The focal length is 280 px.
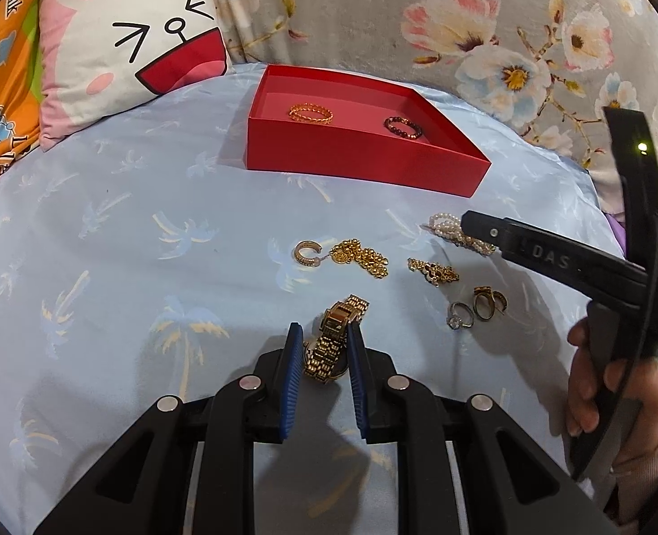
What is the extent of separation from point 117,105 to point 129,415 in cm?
40.1

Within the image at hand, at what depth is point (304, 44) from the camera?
16.12 inches

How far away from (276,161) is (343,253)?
0.344ft

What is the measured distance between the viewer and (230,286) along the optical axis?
145 millimetres

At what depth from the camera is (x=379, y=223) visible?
0.207 metres

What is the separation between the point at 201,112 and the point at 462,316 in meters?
0.363

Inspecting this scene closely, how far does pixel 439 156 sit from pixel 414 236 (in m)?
0.090

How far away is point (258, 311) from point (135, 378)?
0.074m

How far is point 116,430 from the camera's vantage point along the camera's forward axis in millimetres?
81

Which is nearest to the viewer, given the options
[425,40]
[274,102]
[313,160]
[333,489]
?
[333,489]

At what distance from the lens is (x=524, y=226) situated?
116mm

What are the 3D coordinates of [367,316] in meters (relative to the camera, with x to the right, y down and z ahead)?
(0.022, 0.027, 0.151)

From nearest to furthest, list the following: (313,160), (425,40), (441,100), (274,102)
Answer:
(313,160) < (274,102) < (425,40) < (441,100)

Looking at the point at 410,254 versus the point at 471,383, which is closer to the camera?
the point at 471,383

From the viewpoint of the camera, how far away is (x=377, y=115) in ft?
1.226

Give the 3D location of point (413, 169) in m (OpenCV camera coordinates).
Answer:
(0.079, -0.091, 0.238)

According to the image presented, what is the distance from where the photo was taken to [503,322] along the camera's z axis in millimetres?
168

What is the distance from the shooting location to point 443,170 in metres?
0.242

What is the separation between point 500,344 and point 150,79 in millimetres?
510

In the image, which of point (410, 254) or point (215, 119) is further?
point (215, 119)

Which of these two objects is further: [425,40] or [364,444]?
[425,40]

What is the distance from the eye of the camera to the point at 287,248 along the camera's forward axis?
17.2cm

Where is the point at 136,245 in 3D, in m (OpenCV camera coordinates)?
(-0.123, -0.013, 0.145)
